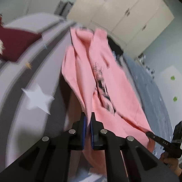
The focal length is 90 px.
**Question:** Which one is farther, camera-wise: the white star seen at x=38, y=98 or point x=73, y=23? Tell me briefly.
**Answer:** Looks like point x=73, y=23.

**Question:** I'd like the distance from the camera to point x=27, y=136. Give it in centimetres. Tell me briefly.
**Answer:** 10.1 cm.

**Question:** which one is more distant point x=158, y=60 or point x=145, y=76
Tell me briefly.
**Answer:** Point x=158, y=60 is farther.

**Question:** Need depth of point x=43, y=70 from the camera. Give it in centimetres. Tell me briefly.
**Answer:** 19.1 cm.

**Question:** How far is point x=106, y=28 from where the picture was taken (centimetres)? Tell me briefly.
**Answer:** Roughly 115.7 cm.

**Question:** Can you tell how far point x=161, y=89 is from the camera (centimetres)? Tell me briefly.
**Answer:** Its depth is about 114.8 cm.

